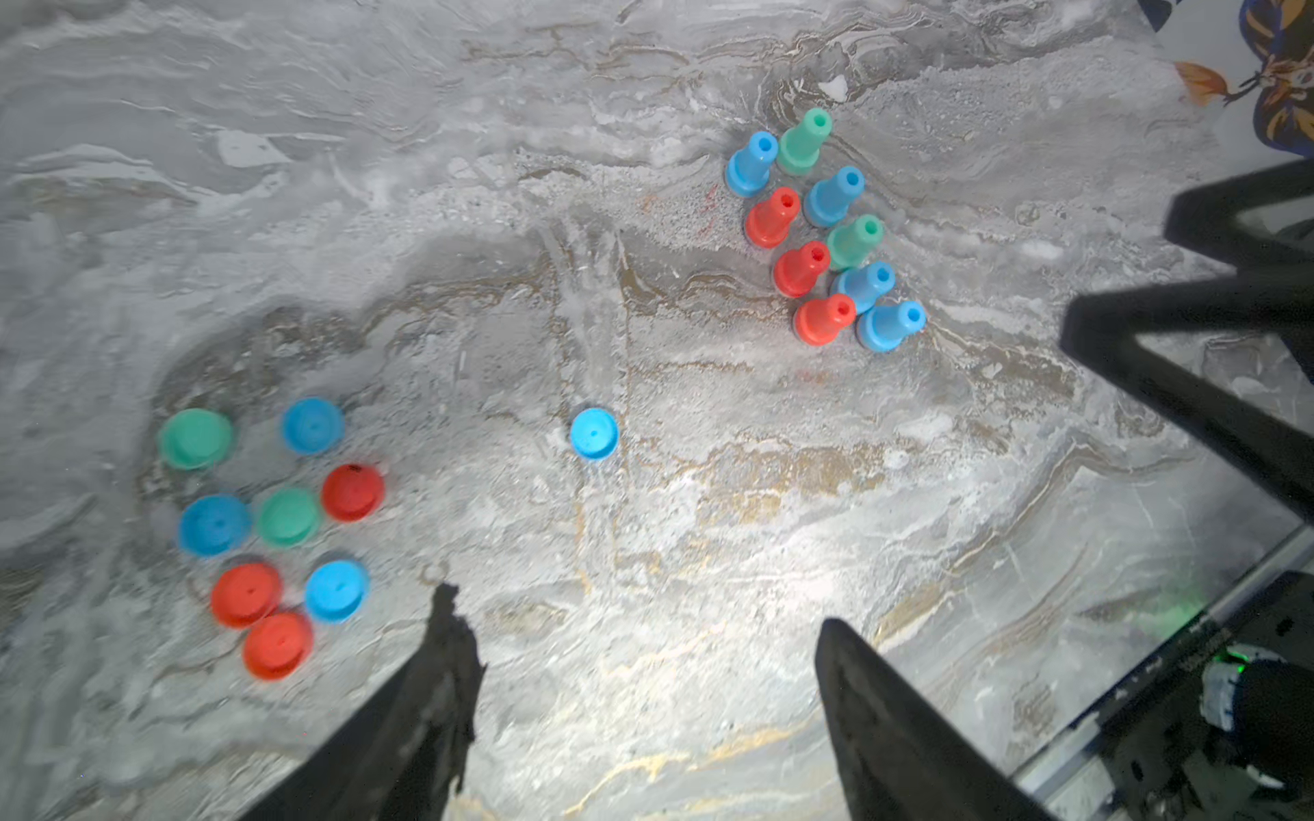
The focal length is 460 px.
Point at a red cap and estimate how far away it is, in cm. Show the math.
Pixel: (353, 486)
Opposite edges: (352, 464), (352, 520)
Apparent size = 520 - 464 = 56 px
True size ~ 2.6 cm
Depth = focal length * true size / apparent size = 460 * 2.6 / 56 = 21.4 cm
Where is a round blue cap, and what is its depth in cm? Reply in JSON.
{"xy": [595, 432], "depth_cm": 25.2}
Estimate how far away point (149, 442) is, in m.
0.220
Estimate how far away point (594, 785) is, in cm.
23.1
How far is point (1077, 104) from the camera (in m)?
0.337
